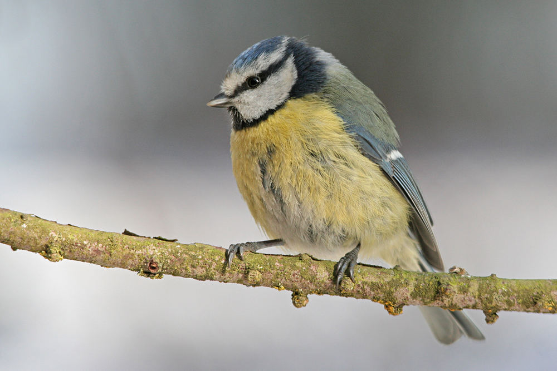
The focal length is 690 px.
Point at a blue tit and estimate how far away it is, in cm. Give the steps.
Pixel: (325, 167)
Opposite edges: (240, 54), (454, 339)
Size in the image = √((454 - 240)² + (339 - 54)²) = 356 px
True size ≈ 10.8 cm
Depth = focal length · true size / size in the image = 690 · 10.8 / 356 = 20.9 cm
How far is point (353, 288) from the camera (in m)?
0.18
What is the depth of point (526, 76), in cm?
28.6
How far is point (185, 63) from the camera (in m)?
0.29
